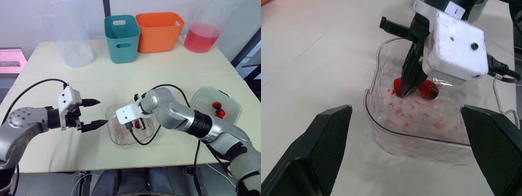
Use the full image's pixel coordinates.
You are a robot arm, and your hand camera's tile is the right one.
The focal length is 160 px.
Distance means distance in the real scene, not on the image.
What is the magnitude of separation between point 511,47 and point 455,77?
0.34 metres

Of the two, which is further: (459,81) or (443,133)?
(443,133)

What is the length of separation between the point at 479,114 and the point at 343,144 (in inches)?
2.83

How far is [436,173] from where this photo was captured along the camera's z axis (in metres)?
0.19

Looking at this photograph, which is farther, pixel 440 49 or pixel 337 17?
pixel 337 17

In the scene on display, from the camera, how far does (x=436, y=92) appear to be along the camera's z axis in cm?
25.2

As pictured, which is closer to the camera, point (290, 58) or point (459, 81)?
point (459, 81)

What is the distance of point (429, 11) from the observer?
0.13 meters

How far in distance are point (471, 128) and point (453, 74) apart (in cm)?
4.1

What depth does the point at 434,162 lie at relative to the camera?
199 mm

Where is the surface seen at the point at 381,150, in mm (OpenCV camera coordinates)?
(-13, 65, 204)

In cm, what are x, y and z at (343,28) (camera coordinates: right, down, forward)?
(-10.9, -15.6, 35.7)

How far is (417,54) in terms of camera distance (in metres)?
0.17

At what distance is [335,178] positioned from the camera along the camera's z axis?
73mm

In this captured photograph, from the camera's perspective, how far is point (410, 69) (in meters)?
0.20

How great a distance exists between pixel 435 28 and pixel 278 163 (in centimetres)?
11.9

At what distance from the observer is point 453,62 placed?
10.6 cm
